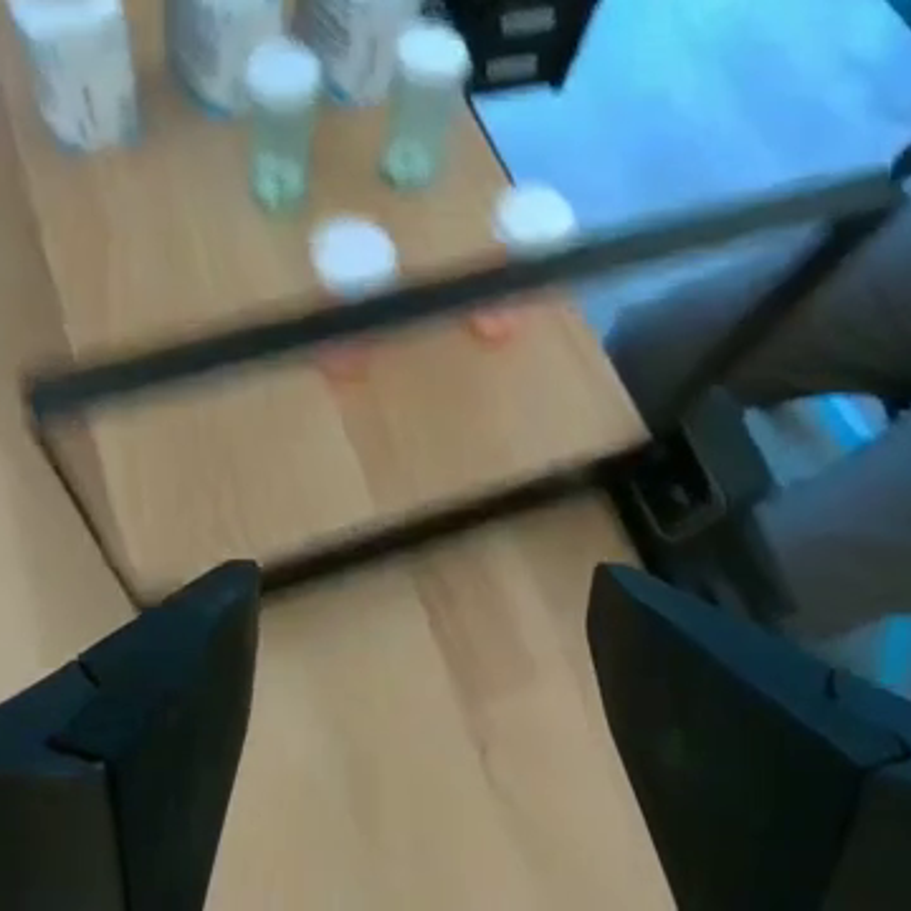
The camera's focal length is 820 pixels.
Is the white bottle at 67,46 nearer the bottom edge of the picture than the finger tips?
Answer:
No.
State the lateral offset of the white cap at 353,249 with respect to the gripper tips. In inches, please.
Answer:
About 0.4in to the left.
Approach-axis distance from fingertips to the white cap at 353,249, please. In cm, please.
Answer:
About 16.7cm.
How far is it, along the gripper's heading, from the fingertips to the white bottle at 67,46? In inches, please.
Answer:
About 9.5in, forward only.
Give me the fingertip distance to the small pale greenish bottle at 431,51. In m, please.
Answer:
Looks like 0.250m.
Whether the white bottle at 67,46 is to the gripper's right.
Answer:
No
